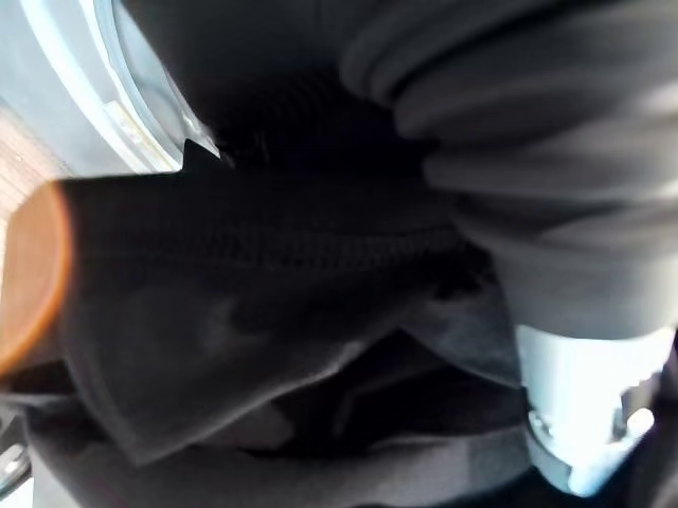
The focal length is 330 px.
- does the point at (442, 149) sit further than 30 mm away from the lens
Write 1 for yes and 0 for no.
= 1
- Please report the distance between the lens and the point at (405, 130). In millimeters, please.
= 65
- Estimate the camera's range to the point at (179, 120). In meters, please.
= 0.383
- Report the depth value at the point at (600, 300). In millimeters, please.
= 61
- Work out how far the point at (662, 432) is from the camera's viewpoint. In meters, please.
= 0.102
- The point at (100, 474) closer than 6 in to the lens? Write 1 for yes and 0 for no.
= 1
